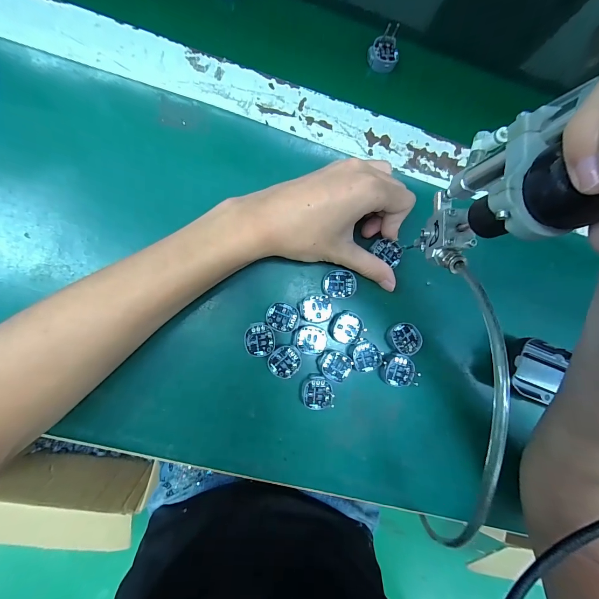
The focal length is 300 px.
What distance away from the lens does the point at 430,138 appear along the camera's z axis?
0.944ft

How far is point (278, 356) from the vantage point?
0.254 meters

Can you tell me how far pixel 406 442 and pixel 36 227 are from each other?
0.360 meters

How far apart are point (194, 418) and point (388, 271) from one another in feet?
0.662

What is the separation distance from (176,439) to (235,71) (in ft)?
1.047

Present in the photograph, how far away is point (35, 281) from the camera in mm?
240

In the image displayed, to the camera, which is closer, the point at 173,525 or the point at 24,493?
the point at 173,525

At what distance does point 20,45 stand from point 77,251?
0.575 feet

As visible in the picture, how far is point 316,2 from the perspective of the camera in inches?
11.51

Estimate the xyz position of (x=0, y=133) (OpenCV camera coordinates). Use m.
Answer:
(-0.237, -0.132, 0.240)

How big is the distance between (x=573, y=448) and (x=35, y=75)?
0.464 m

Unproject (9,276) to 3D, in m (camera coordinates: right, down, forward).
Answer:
(-0.226, -0.018, 0.236)

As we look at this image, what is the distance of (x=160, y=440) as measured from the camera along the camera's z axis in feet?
0.801

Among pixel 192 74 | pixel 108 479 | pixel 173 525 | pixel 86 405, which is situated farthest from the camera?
pixel 108 479

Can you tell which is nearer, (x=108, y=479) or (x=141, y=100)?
(x=141, y=100)

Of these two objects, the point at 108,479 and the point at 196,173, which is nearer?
the point at 196,173

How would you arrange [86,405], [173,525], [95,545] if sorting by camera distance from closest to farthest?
1. [86,405]
2. [173,525]
3. [95,545]

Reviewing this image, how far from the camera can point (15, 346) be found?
0.181 m

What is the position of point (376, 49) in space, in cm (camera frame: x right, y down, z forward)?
(7.3, -23.7, 28.7)

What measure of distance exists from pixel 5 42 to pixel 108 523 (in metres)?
0.819

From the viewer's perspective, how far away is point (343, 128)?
0.911 feet

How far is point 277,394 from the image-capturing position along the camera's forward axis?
0.259 meters

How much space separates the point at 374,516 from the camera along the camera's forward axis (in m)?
0.446
